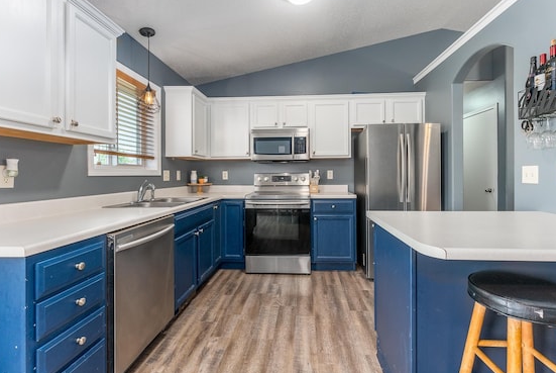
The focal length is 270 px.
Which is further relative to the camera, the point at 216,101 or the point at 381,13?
the point at 216,101

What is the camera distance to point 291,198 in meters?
3.15

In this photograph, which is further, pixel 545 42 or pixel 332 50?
pixel 332 50

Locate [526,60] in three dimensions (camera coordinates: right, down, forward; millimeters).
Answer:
(1635, -831, 1680)

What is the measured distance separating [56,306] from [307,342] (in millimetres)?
1453

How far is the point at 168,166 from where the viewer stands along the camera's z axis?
3.24 meters

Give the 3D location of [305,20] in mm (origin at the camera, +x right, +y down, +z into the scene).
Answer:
(279, -1662, 2658)

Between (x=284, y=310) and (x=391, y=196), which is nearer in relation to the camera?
(x=284, y=310)

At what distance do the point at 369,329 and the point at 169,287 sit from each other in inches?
59.2

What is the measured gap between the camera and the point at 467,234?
104 centimetres

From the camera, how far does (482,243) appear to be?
90cm

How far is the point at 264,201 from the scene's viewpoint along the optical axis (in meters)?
3.14

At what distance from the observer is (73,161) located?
1965 mm

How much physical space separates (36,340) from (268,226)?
2195mm

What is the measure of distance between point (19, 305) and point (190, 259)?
1405 mm

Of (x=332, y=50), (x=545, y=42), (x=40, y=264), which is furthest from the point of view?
(x=332, y=50)

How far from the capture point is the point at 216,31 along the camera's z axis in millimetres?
2607

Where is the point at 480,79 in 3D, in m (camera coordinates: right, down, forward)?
(2.64, -1.39, 3.36)

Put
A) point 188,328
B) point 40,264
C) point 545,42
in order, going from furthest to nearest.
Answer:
point 188,328 → point 545,42 → point 40,264

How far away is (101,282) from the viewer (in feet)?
4.70

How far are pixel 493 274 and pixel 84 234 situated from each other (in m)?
1.75

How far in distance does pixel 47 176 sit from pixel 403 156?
2.98 meters

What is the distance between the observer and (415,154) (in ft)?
9.28
